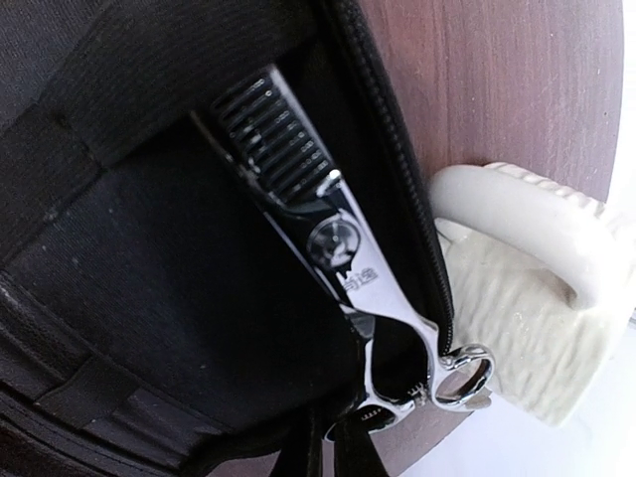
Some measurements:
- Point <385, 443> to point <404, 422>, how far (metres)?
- About 0.020 metres.
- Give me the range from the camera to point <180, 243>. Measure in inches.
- About 3.0 inches.
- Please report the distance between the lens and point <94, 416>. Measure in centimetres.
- About 7.5 centimetres.
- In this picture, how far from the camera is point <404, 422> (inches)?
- About 8.1 inches.
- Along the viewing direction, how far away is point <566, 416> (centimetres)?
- About 8.3 centimetres.
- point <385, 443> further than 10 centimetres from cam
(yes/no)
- Yes.
